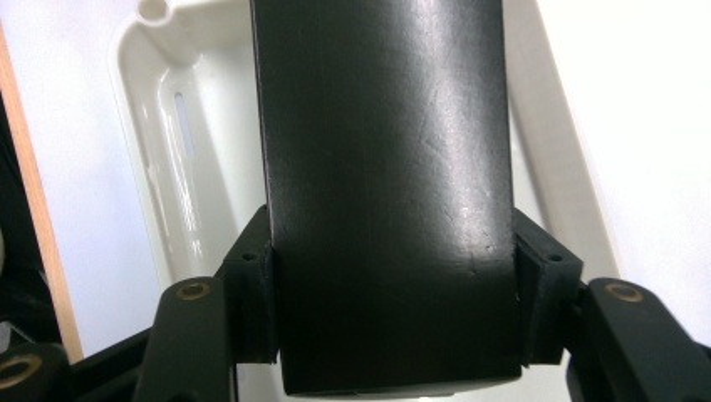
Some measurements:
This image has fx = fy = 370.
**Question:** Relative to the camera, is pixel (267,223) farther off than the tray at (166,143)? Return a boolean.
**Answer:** false

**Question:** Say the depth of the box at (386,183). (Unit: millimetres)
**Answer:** 79 mm

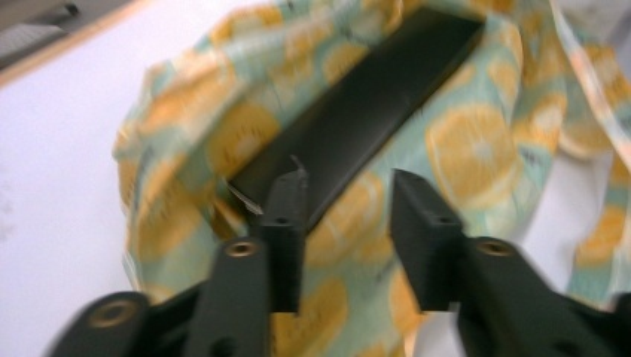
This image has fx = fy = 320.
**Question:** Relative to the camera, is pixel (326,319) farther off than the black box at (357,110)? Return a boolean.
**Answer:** false

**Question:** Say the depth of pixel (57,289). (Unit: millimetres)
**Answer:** 187 mm

